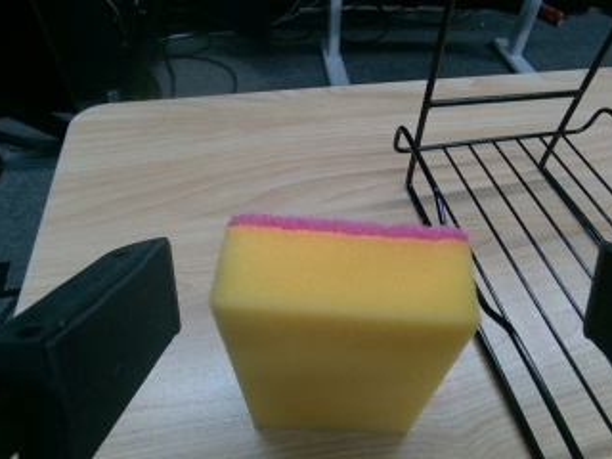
Of the spot at (18, 215) and the yellow sponge at (345, 324), the camera is closer to the yellow sponge at (345, 324).
The z-distance from the camera to the spot at (266, 247) is 113 millimetres.
The spot at (197, 56) lies at roughly 1552 millimetres from the camera.
